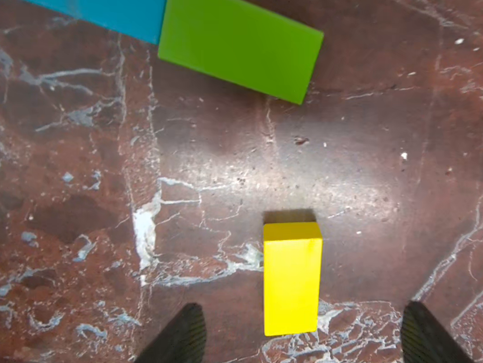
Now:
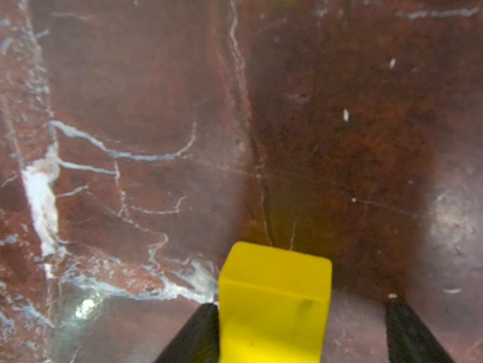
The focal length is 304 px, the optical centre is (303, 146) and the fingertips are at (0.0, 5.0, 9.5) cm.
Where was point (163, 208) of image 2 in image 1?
[228, 215]
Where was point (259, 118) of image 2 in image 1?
[282, 153]
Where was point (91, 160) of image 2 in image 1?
[183, 196]
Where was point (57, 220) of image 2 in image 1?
[154, 241]
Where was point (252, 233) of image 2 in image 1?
[281, 217]
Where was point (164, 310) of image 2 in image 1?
[227, 283]
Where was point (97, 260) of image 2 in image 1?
[182, 261]
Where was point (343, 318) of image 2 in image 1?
[335, 253]
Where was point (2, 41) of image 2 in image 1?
[132, 138]
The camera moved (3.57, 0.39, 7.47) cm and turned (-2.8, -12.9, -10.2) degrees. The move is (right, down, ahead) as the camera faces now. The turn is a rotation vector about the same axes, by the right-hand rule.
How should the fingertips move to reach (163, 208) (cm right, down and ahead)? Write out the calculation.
Match in image 1: (228, 215)
Lens distortion: small
With the camera's turn undone = (228, 215) rotated by (2.8, 12.9, 10.2) degrees = (289, 190)
Disparity in x = 289 − 163 = 126 px
Pixels from centre = 289 − 303 = -14 px
Depth = (focal length × move right − pixels from centre × move ahead) / disparity = (304 × 3.57 − (-14) × 7.47) / 126 = (1085.28 − (-104.58)) / 126 = 1189.86 / 126 = 9.4 cm
Right of the camera = (x − centre x) × depth / focal length = (163 − 303) × 9.4 / 304 = -4.3 cm
Down from the camera = (y − centre y) × depth / focal length = (208 − 146) × 9.4 / 304 = 1.9 cm
Offset = (right, down, depth) − fingertips = (-4.3, 1.9, 9.4) − (0.0, 5.0, 9.5) = (-4.3, -3.1, -0.1) cm
Between the fingers? no
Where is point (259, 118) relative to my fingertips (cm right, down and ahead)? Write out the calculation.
Match in image 1: (282, 153)
Lens distortion: small
With the camera's turn undone = (282, 153) rotated by (2.8, 12.9, 10.2) degrees = (351, 140)
Disparity in x = 351 − 259 = 92 px
Pixels from centre = 351 − 303 = 48 px
Depth = (focal length × move right − pixels from centre × move ahead) / disparity = (304 × 3.57 − 48 × 7.47) / 92 = (1085.28 − 358.56) / 92 = 726.72 / 92 = 7.9 cm
Right of the camera = (x − centre x) × depth / focal length = (259 − 303) × 7.9 / 304 = -1.1 cm
Down from the camera = (y − centre y) × depth / focal length = (118 − 146) × 7.9 / 304 = -0.7 cm
Offset = (right, down, depth) − fingertips = (-1.1, -0.7, 7.9) − (0.0, 5.0, 9.5) = (-1.1, -5.7, -1.6) cm
Between the fingers? no
